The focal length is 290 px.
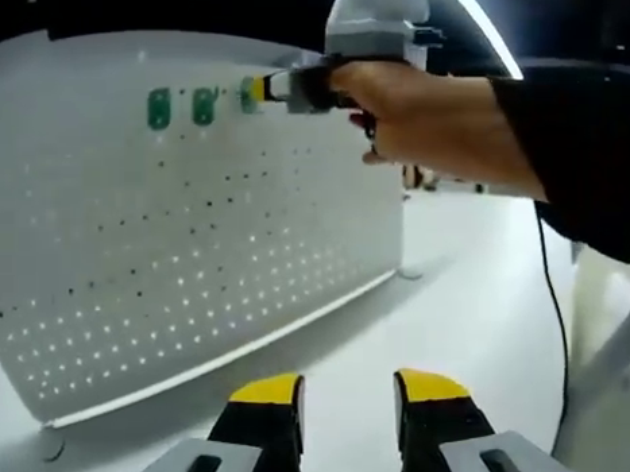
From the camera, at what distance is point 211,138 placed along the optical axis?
296mm

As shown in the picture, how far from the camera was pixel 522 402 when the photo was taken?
0.669ft

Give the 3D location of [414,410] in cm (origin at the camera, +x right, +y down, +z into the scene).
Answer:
(2.9, 5.3, 7.2)

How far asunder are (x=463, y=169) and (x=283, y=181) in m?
0.269

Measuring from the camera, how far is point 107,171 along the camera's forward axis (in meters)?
0.225

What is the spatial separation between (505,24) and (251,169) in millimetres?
4036

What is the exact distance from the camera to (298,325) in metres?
0.422

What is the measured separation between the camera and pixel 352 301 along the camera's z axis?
489mm

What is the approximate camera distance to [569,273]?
0.451 meters

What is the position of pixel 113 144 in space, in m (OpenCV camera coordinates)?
(-0.203, -0.089, 0.224)

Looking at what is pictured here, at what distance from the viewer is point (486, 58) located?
10.550ft

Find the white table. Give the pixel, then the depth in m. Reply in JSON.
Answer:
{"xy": [475, 301], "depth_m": 0.430}

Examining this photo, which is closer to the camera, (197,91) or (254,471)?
(254,471)

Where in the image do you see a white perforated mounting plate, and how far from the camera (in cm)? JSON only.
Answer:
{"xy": [178, 220], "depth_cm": 28.7}

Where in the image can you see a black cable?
[563,329]

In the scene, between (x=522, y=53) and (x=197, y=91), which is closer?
(x=197, y=91)

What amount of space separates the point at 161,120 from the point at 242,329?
0.893ft

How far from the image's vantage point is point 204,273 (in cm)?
31.5

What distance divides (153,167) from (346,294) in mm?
365

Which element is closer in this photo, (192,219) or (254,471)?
(254,471)
